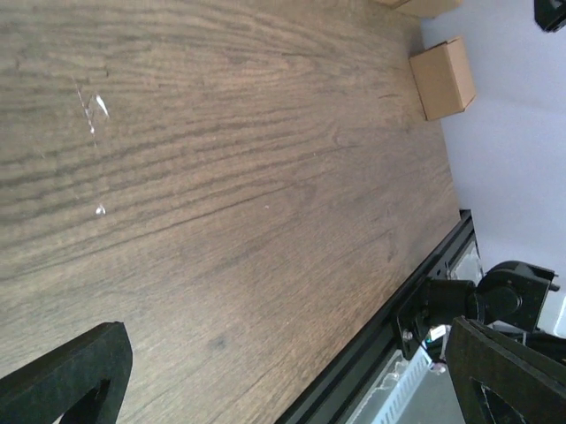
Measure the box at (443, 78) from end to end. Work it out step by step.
True size ≈ 11.0 cm
Edges: (434, 46), (454, 113)
Size in pixels = √((454 − 434)² + (113 − 46)²) = 70 px
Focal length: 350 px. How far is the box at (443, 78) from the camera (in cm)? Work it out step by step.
Depth = focal length × true size ÷ size in pixels = 350 × 11.0 ÷ 70 = 55.0 cm
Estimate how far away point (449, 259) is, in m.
0.594
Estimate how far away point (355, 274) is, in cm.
38.7
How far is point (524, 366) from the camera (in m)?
0.066
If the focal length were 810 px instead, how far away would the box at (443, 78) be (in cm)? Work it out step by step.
Depth = focal length × true size ÷ size in pixels = 810 × 11.0 ÷ 70 = 127.3 cm
